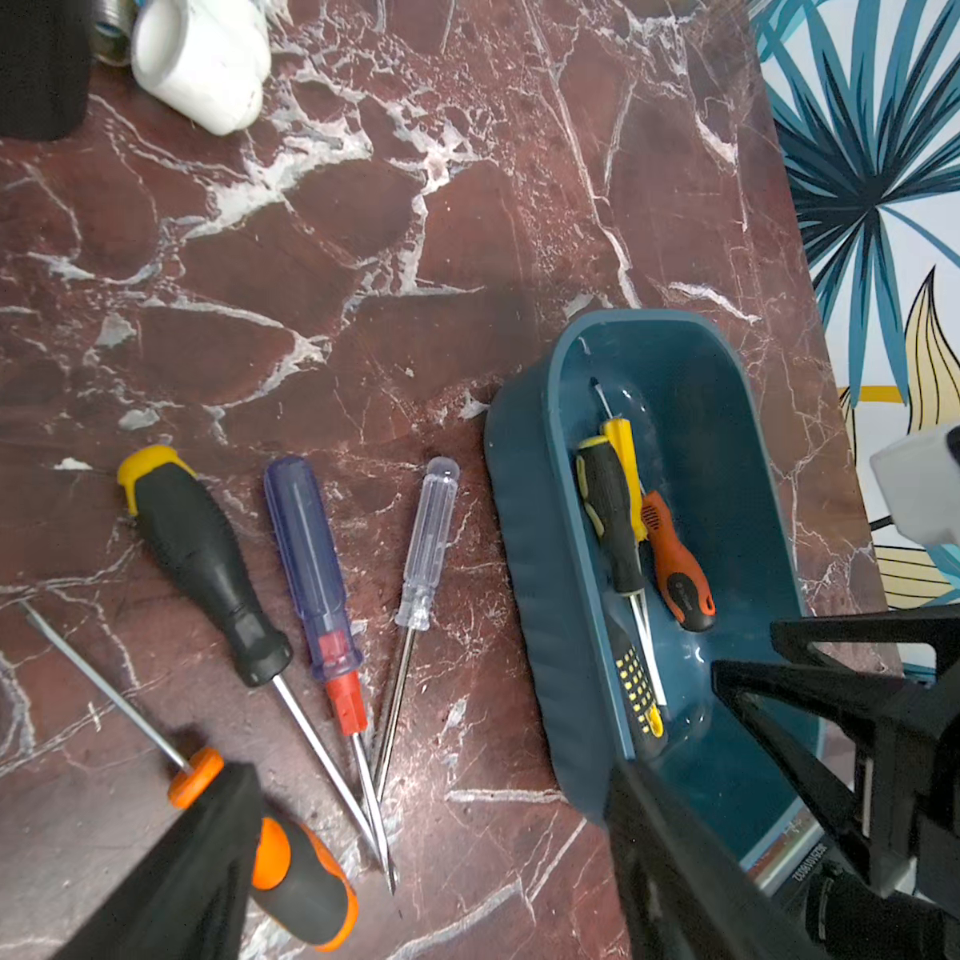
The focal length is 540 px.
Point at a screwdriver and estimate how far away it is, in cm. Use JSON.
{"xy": [302, 531], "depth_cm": 20.9}
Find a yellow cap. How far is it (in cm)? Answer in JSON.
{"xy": [142, 462], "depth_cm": 17.7}
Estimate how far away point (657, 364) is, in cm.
31.8
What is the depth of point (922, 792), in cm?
15.5
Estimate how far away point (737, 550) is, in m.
0.32
